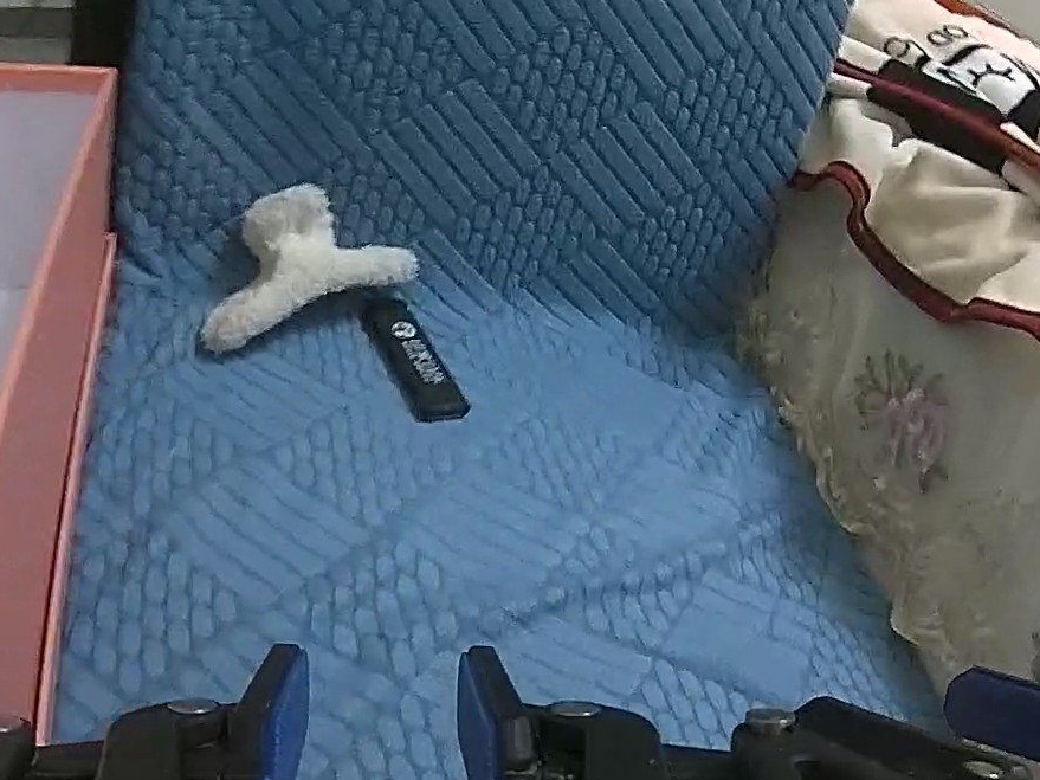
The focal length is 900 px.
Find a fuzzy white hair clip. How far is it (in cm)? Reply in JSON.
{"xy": [283, 227], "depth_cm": 40.0}
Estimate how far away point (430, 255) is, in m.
0.46
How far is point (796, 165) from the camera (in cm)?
43.7
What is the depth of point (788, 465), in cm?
43.7
